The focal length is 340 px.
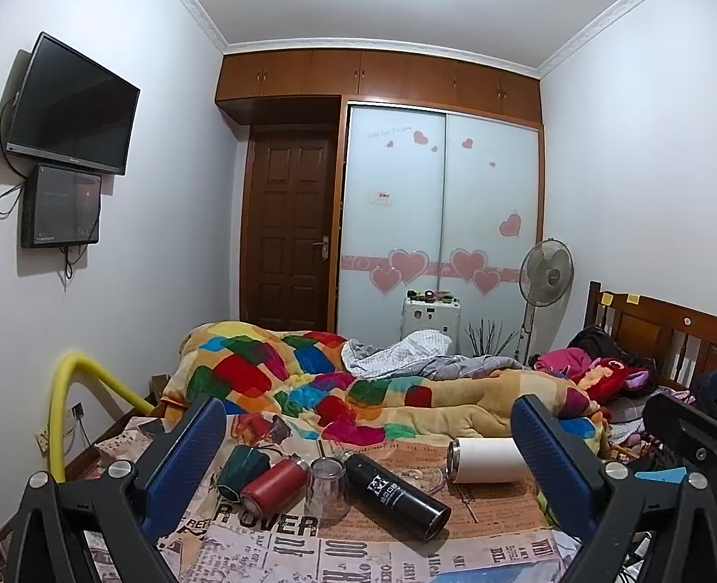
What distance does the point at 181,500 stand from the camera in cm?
7.4

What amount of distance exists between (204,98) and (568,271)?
2.775m

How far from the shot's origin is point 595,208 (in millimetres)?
1622

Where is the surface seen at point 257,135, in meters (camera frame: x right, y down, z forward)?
(-0.950, -1.470, 2.868)

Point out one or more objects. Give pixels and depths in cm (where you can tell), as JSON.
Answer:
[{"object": "patchwork quilt", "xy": [312, 376], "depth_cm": 116.9}, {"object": "white flask", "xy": [486, 460], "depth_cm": 49.1}, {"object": "small desk", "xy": [367, 575], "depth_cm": 33.3}, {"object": "dark green cup", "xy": [243, 467], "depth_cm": 47.1}, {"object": "red flask", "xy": [273, 484], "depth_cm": 45.3}, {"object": "clear glass cup", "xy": [327, 489]}]

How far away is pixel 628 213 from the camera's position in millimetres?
1304

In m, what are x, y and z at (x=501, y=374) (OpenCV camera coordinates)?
(0.427, 0.246, 0.936)

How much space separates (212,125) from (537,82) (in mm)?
2645

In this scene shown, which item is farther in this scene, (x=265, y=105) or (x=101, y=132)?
(x=265, y=105)

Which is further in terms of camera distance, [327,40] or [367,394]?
[327,40]

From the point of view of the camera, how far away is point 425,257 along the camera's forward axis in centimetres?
239.3

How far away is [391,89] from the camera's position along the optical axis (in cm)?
218.2

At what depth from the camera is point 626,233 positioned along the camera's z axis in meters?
1.331

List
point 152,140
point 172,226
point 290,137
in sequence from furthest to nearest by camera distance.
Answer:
point 290,137 > point 172,226 > point 152,140

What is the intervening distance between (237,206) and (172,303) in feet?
4.269

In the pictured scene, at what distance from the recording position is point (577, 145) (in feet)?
5.736

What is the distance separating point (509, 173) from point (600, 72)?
109.7 cm

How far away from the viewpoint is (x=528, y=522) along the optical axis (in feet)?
1.322
